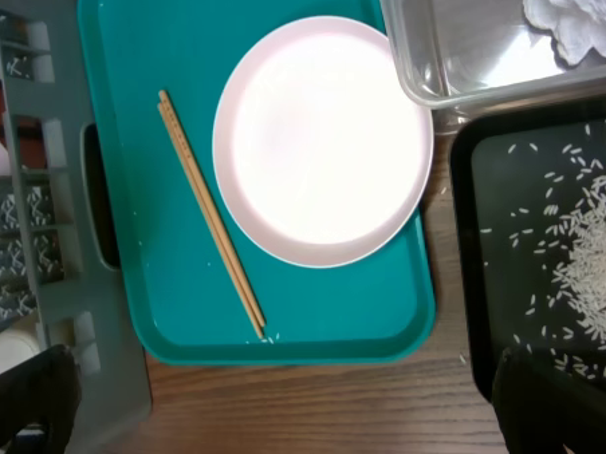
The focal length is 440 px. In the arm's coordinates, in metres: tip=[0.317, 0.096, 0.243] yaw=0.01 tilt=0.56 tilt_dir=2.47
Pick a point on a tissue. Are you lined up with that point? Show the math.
Tissue: at (577, 6)
Going straight down, the gripper lands at: (435, 233)
Error right in the image ≈ 0.073 m
Error up in the image ≈ 0.133 m
Image right, in the arm's axes = (cos(yaw), sin(yaw)) = (cos(0.01), sin(0.01)) = (1.000, 0.010)
Image up, in the arm's axes = (-sin(yaw), cos(yaw)) = (-0.010, 1.000)
Move = error right * image right + error up * image up = 0.073 * (1.000, 0.010) + 0.133 * (-0.010, 1.000) = (0.072, 0.134) m
Goal = tip + move = (0.317, 0.096) + (0.072, 0.134) = (0.389, 0.230) m
Length of the move = sqrt(0.072^2 + 0.134^2) = 0.152 m
Lined up (within 0.02 m)? 0.152 >= 0.02, so no
